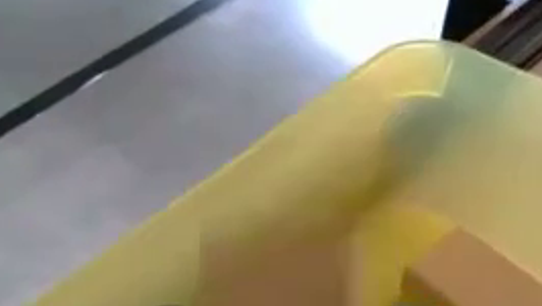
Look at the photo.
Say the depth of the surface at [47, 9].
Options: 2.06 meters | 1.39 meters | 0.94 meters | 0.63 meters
2.06 meters
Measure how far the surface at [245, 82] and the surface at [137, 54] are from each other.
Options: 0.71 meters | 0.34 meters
0.34 meters
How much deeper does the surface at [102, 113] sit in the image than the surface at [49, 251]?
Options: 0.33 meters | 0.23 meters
0.33 meters
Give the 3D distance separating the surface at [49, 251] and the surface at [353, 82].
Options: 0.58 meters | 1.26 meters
1.26 meters
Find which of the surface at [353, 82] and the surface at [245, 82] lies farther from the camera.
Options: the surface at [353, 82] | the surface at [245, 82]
the surface at [245, 82]
